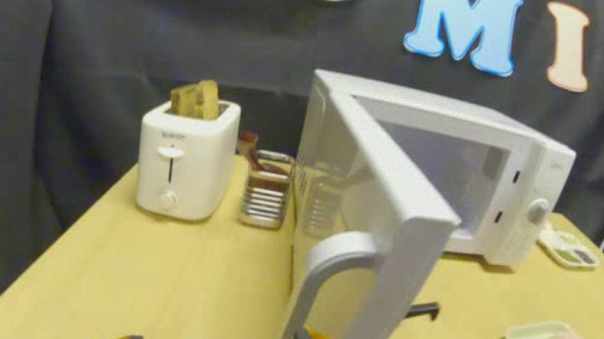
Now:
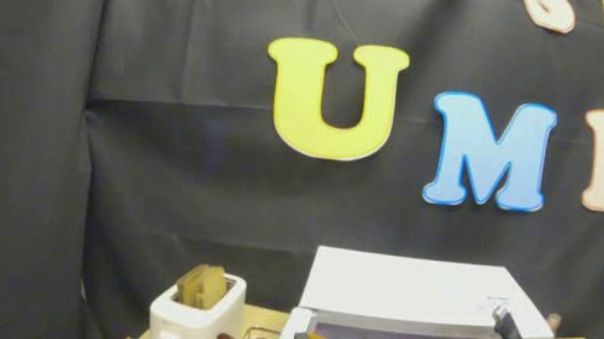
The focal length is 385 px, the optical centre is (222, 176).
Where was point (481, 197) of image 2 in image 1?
[457, 53]
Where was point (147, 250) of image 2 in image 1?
[111, 95]
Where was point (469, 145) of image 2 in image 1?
[446, 5]
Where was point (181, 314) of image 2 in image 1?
[182, 124]
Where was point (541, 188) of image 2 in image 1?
[511, 56]
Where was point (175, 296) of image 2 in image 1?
[169, 110]
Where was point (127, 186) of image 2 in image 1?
[91, 28]
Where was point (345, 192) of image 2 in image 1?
[326, 35]
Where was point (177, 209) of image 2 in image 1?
[148, 50]
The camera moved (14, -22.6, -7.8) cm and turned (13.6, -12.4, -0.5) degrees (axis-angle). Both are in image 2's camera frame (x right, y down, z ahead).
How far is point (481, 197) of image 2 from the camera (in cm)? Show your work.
Match in image 1: (457, 53)
Lens distortion: too large to triangulate
Estimated depth ≈ 84.0 cm
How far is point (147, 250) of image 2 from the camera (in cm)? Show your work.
Match in image 1: (111, 95)
Lens distortion: too large to triangulate
Estimated depth ≈ 105.2 cm
